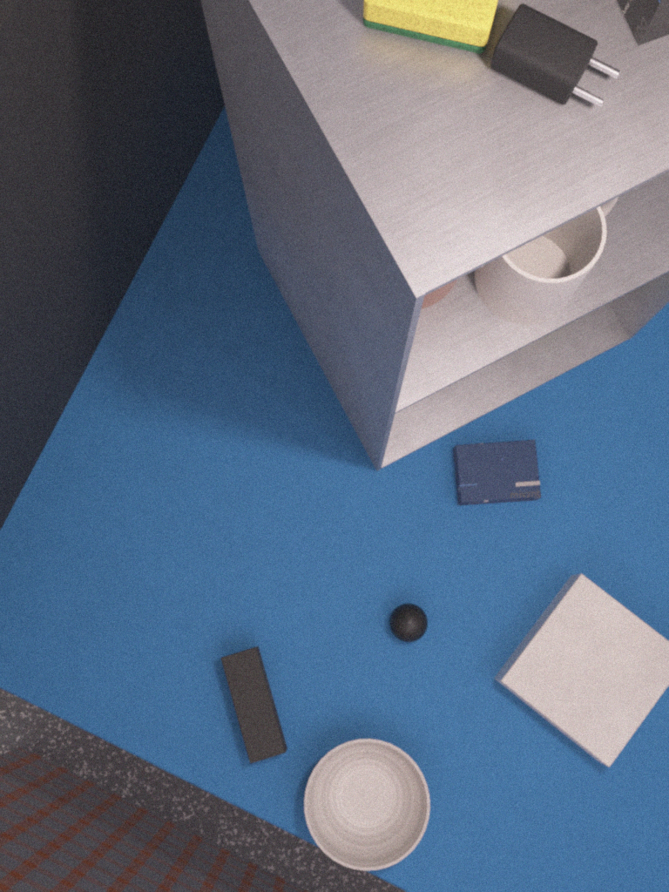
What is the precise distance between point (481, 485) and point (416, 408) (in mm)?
119

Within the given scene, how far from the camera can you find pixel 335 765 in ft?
3.533

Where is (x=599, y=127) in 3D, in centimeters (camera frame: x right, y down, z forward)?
(14.6, -17.5, 54.4)

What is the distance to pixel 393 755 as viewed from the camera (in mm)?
1070

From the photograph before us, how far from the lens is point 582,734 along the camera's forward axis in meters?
1.048

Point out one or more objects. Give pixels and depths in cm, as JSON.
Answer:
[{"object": "charger", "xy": [547, 56], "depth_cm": 52.5}, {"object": "ball", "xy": [408, 622], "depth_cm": 107.7}]

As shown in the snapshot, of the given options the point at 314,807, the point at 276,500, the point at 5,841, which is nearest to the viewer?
the point at 314,807

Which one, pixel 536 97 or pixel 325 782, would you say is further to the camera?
pixel 325 782

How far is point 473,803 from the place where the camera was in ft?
3.559

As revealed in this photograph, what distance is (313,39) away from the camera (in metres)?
0.555

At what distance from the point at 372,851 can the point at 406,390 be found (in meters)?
0.525

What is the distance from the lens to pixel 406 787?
1075 mm

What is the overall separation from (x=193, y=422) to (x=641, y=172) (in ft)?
2.345

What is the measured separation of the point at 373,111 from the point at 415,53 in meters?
0.042

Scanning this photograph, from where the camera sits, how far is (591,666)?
1.060 m

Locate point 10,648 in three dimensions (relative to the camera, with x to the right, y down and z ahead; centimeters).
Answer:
(-36.6, 22.9, 111.8)

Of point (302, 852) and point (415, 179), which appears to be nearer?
point (415, 179)

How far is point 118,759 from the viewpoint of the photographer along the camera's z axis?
1749 mm
